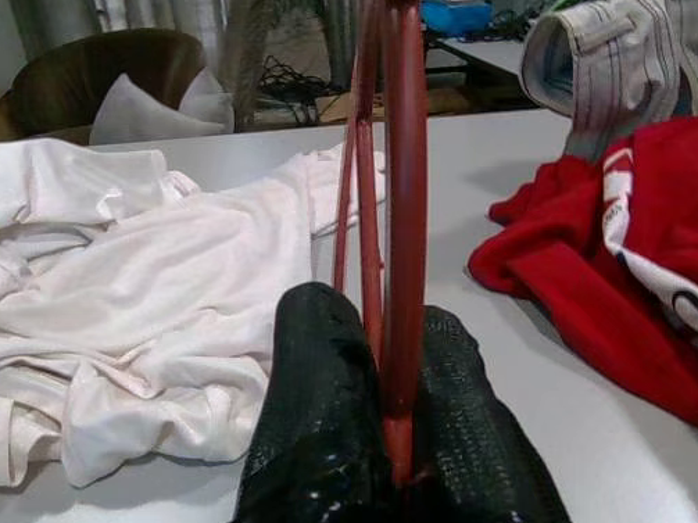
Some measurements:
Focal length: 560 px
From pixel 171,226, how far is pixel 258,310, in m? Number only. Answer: 0.120
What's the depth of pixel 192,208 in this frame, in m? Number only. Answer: 0.471
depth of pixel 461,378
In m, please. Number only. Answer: 0.069
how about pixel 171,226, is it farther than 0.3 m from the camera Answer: yes
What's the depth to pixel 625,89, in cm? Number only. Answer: 43.8
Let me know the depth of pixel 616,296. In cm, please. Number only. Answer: 33.1
